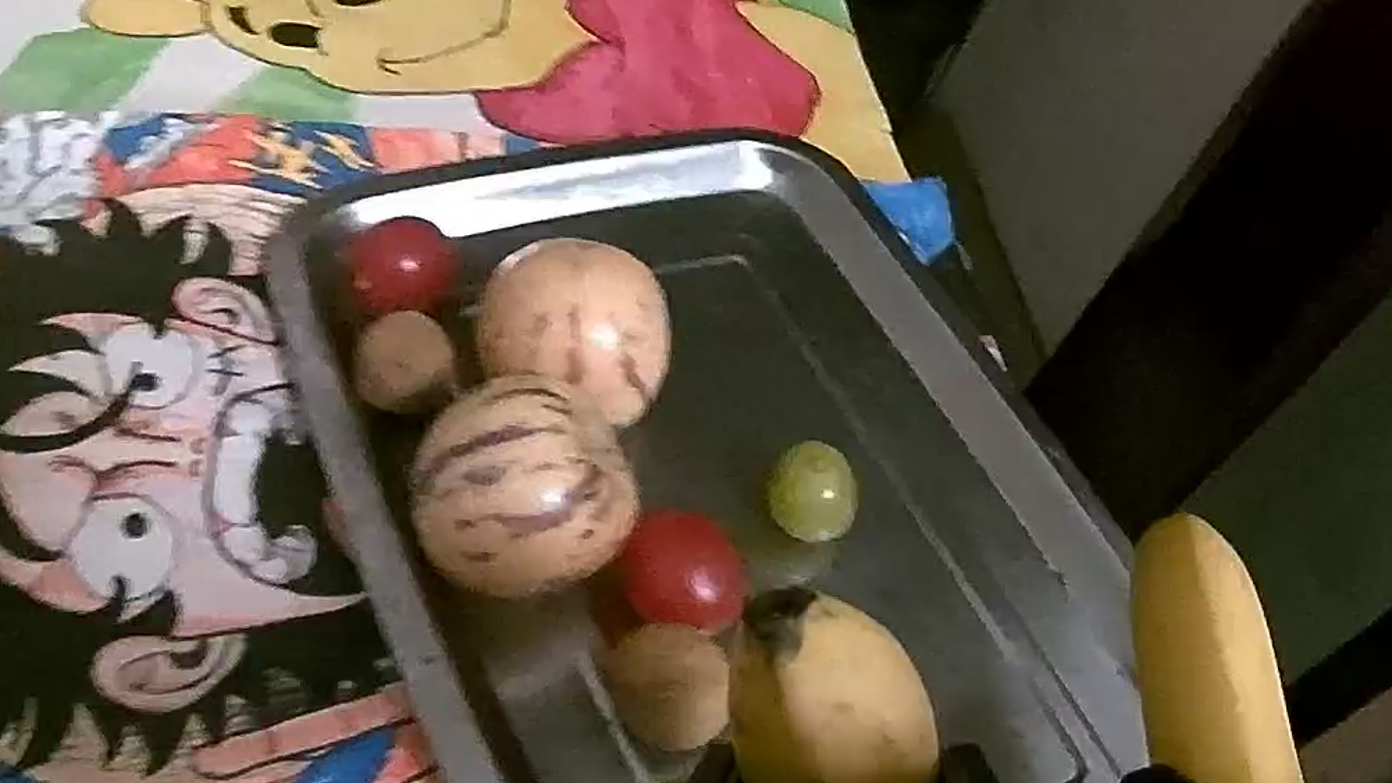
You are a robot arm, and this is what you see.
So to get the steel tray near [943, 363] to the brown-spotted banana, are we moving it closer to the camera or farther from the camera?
closer
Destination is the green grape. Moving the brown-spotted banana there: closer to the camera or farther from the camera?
farther
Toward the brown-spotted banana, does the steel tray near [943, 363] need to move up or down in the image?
down
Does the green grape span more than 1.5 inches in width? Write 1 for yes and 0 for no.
0
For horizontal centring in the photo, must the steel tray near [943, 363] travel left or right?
left
